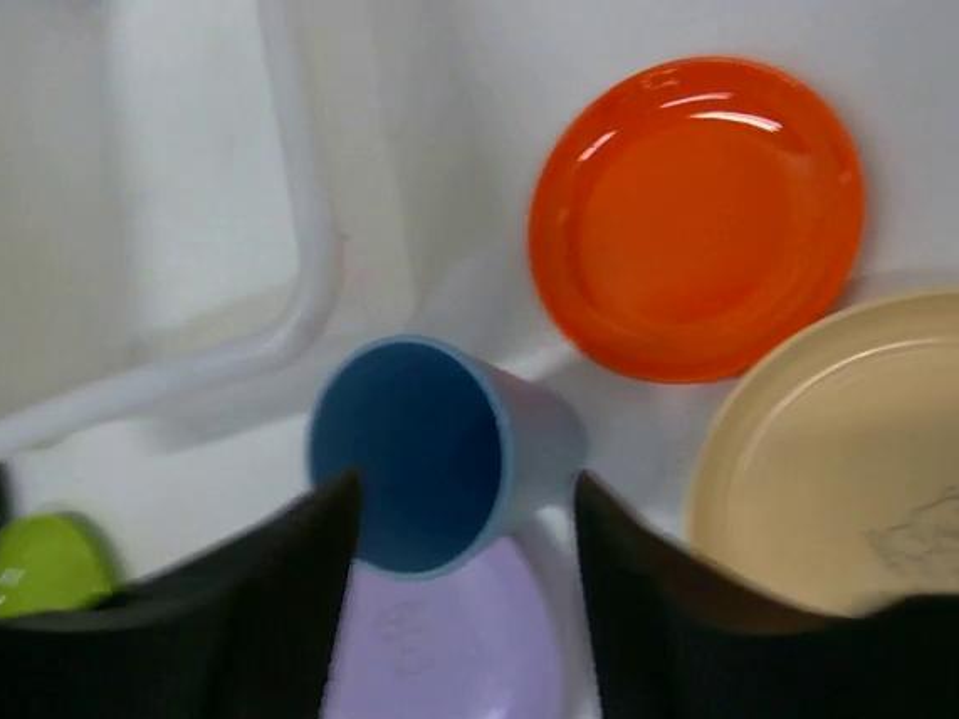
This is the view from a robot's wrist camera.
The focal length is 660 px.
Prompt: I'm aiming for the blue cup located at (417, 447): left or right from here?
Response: left

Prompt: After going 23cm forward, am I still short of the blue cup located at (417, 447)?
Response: no

